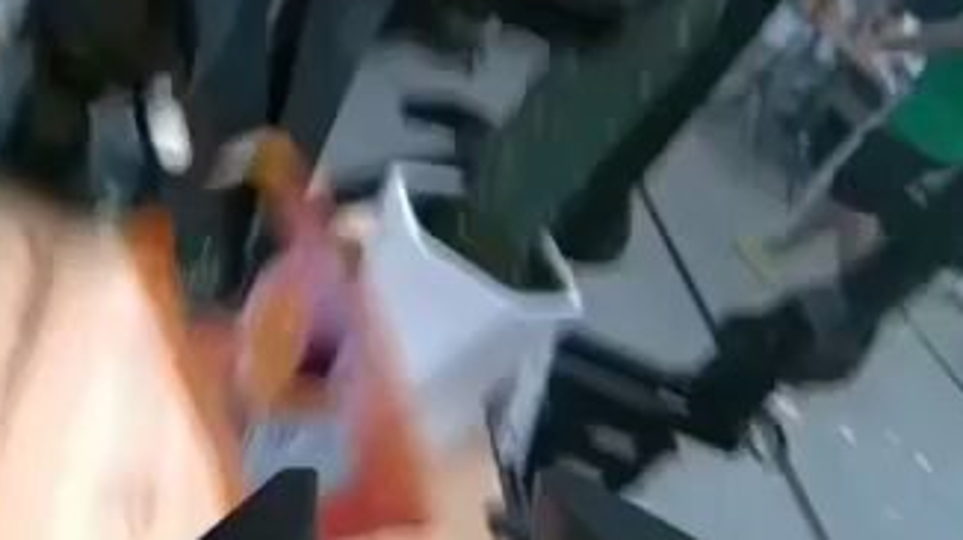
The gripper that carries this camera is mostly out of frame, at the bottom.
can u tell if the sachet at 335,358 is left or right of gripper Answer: left
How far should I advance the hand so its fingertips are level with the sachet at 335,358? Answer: 5.3 centimetres
